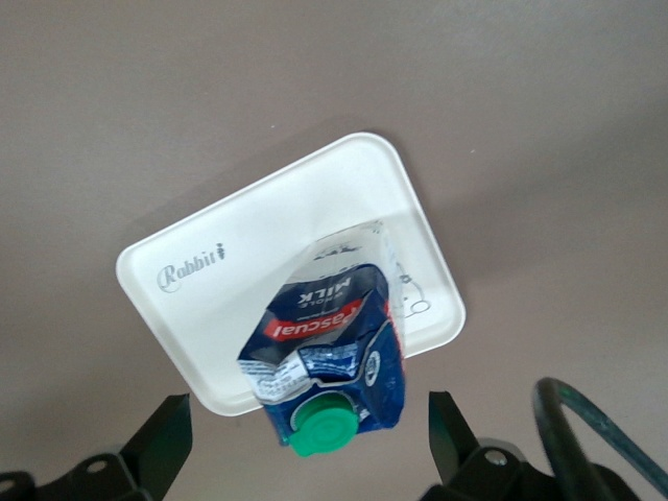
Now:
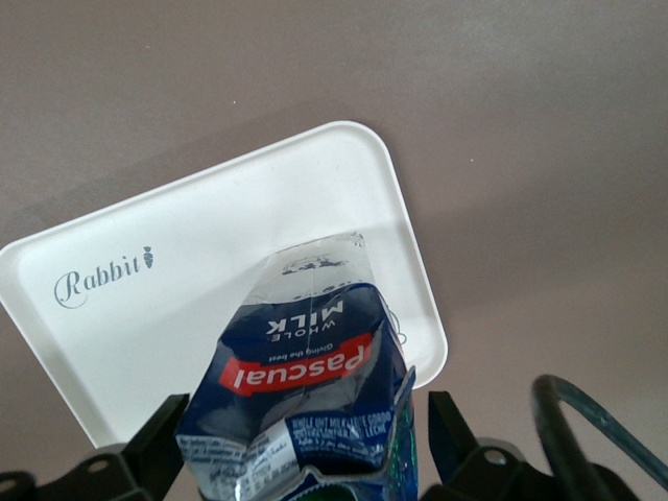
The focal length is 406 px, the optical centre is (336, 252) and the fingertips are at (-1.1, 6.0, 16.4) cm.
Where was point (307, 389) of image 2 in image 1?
[318, 335]
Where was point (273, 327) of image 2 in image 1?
[303, 298]
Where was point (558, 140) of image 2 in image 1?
[552, 126]
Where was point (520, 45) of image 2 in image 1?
[506, 48]
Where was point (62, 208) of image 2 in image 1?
[158, 219]
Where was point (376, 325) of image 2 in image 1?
[365, 293]
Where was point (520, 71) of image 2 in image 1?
[508, 70]
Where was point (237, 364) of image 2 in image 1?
[277, 323]
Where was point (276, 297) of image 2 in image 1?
[307, 277]
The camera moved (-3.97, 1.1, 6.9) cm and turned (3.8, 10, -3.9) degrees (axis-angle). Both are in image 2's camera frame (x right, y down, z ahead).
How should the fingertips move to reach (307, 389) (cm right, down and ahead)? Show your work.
In image 1: (318, 335)
Lens distortion: small
Without the rotation = (318, 335) rotated by (-3.8, -10, 3.9) degrees = (238, 362)
Shift in x = 238 - 307 = -69 px
Pixels from centre = 238 - 336 = -98 px
Depth = (focal length * move right - pixels from centre * move ahead) / shift = (406 * (-3.97) - (-98) * 6.9) / (-69) = (-1611.82 - (-676.2)) / (-69) = -935.62 / (-69) = 13.6 cm
Right of the camera = (x - centre x) * depth / focal length = (307 - 336) * 13.6 / 406 = -1.0 cm
Down from the camera = (y - centre y) * depth / focal length = (389 - 252) * 13.6 / 406 = 4.6 cm
From the fingertips = (right, down, depth) - fingertips = (-1.0, 4.6, 13.6) - (-1.1, 6.0, 16.4) = (0.1, -1.4, -2.8) cm
Between the fingers? maybe
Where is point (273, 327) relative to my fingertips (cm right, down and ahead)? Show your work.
In image 1: (303, 298)
Lens distortion: small
Without the rotation = (303, 298) rotated by (-3.8, -10, 3.9) degrees = (225, 322)
Shift in x = 225 - 273 = -48 px
Pixels from centre = 225 - 336 = -111 px
Depth = (focal length * move right - pixels from centre * move ahead) / shift = (406 * (-3.97) - (-111) * 6.9) / (-48) = (-1611.82 - (-765.9)) / (-48) = -845.92 / (-48) = 17.6 cm
Right of the camera = (x - centre x) * depth / focal length = (273 - 336) * 17.6 / 406 = -2.7 cm
Down from the camera = (y - centre y) * depth / focal length = (327 - 252) * 17.6 / 406 = 3.3 cm
From the fingertips = (right, down, depth) - fingertips = (-2.7, 3.3, 17.6) - (-1.1, 6.0, 16.4) = (-1.6, -2.7, 1.2) cm
Between the fingers? no
